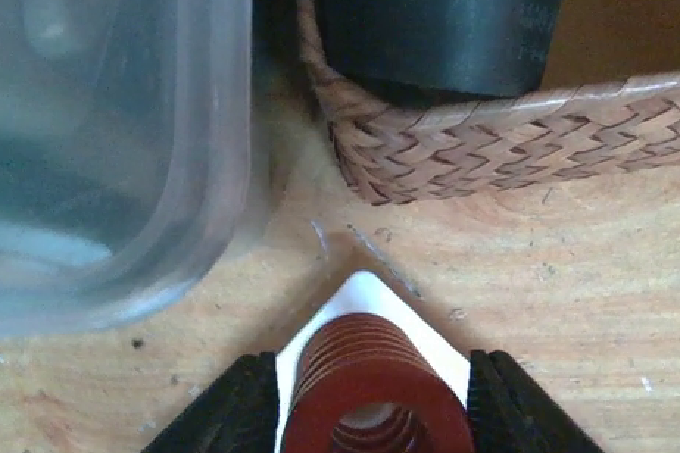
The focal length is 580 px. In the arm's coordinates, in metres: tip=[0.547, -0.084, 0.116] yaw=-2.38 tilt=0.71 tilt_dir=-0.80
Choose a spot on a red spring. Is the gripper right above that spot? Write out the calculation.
Red spring: pixel (377, 447)
Where the gripper would land: (370, 377)
Error right in the image ≈ 0.001 m
Error up in the image ≈ -0.012 m
Image right, in the arm's axes = (cos(yaw), sin(yaw)) = (cos(-2.38), sin(-2.38)) = (-0.724, -0.690)
Image up, in the arm's axes = (-sin(yaw), cos(yaw)) = (0.690, -0.724)
Move = error right × image right + error up × image up = 0.001 × (-0.724, -0.690) + (-0.012) × (0.690, -0.724) = (-0.009, 0.008) m
Goal = tip + move = (0.547, -0.084) + (-0.009, 0.008) = (0.538, -0.076) m
Length of the move = √((-0.009)² + 0.008²) = 0.012 m
Lined up (within 0.02 m)? 0.012 < 0.02, so yes
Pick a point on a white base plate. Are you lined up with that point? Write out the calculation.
White base plate: pixel (364, 293)
Where the gripper would land: (370, 377)
Error right in the image ≈ -0.003 m
Error up in the image ≈ 0.018 m
Image right, in the arm's axes = (cos(yaw), sin(yaw)) = (cos(-2.38), sin(-2.38)) = (-0.724, -0.690)
Image up, in the arm's axes = (-sin(yaw), cos(yaw)) = (0.690, -0.724)
Move = error right × image right + error up × image up = -0.003 × (-0.724, -0.690) + 0.018 × (0.690, -0.724) = (0.015, -0.011) m
Goal = tip + move = (0.547, -0.084) + (0.015, -0.011) = (0.562, -0.095) m
Length of the move = √(0.015² + (-0.011)²) = 0.019 m
Lined up (within 0.02 m)? 0.019 < 0.02, so yes
